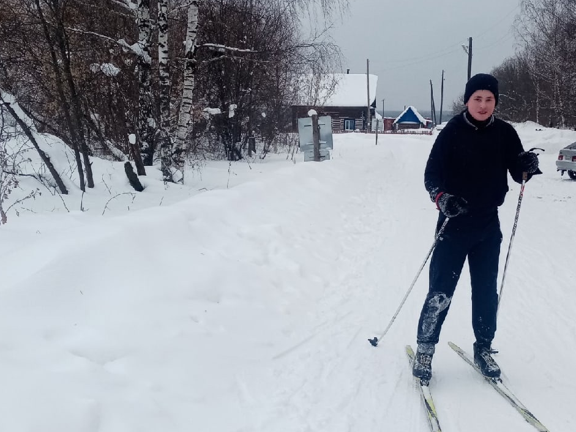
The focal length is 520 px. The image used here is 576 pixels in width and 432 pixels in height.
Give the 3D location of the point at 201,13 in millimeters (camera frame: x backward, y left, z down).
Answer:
(-14265, 2292, -5410)

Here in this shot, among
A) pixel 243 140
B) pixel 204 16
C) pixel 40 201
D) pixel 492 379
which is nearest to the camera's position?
pixel 492 379

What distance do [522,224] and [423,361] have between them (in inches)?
242

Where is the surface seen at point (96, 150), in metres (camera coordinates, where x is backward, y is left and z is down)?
(-13.19, 4.74, -1.60)

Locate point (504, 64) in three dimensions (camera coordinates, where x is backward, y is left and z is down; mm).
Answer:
(-66338, -27748, -19285)

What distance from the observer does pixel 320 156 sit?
17.3 m

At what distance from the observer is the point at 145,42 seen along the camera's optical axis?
949 centimetres

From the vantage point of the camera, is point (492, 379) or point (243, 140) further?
point (243, 140)

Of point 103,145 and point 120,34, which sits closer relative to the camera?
point 103,145

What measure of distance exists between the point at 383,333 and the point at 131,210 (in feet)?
13.5

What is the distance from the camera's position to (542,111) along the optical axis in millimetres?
44041

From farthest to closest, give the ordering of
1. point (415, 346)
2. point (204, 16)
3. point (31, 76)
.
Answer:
point (204, 16) > point (31, 76) > point (415, 346)

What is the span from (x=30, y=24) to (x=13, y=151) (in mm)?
2089

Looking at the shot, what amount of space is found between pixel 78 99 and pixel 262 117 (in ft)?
32.5

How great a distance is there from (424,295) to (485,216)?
6.78 ft

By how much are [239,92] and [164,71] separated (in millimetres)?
6308

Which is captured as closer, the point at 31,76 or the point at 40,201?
the point at 40,201

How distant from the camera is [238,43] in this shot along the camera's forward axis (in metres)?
14.7

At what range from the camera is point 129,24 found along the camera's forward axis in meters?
11.7

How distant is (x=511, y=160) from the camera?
3583 mm

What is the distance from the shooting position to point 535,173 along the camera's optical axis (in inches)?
142

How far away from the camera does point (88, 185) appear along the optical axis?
28.3 feet

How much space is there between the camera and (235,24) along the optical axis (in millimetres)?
14566
